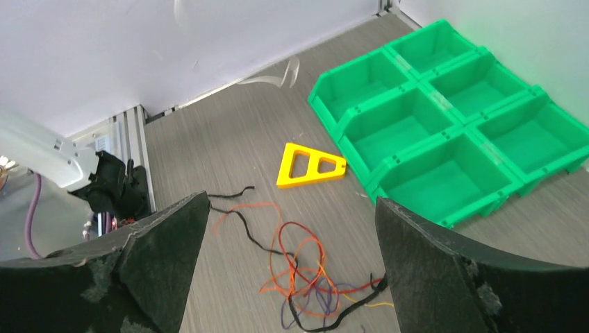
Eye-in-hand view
Seen from the camera, the spot at (189,96) lies at a depth of 83.5 cm.
The spot at (369,200) is at a depth of 52.5 cm.
The distance from the camera to the spot at (487,311) comes out to 6.4 cm.
The z-distance from the camera to the spot at (324,81) is 60.3 cm.
The spot at (204,273) has a depth from the camera of 51.8 cm.
The depth of the spot at (469,111) is 57.3 cm.
In camera coordinates, the spot at (144,156) has a depth of 69.3 cm.
The estimated distance from the spot at (487,311) to the spot at (144,156) is 74.3 cm.
